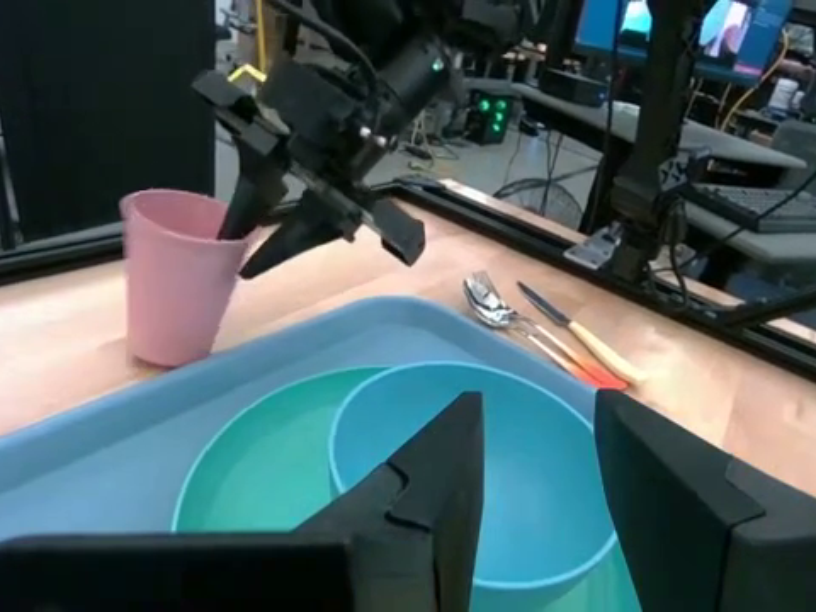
1. find the forward offset of the bowl @ <544, 527> from the fingertips along the tool axis
A) 9.1 centimeters B) 23.3 centimeters C) 5.7 centimeters D) 14.5 centimeters
D)
2. Compute the displacement from the fingertips to the tray @ <80, 475> in the end-effector frame.
A) right: 23.4 centimeters, up: 13.2 centimeters, forward: 15.5 centimeters B) right: 23.4 centimeters, down: 13.2 centimeters, forward: 15.5 centimeters C) left: 23.4 centimeters, down: 13.2 centimeters, forward: 15.5 centimeters D) left: 23.4 centimeters, up: 13.2 centimeters, forward: 15.5 centimeters
C)
3. by how far is the bowl @ <544, 527> above or below the gripper axis in the wrist cam image
A) up: 15.8 centimeters B) down: 15.8 centimeters
B)
